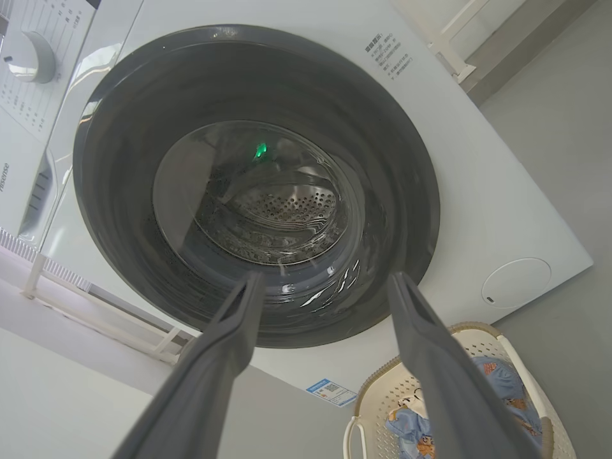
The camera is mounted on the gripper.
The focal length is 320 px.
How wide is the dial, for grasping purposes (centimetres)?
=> Around 5.8 cm across.
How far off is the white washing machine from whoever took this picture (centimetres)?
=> The depth is 40.3 cm.
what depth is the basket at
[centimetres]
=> 56.4 cm or so.
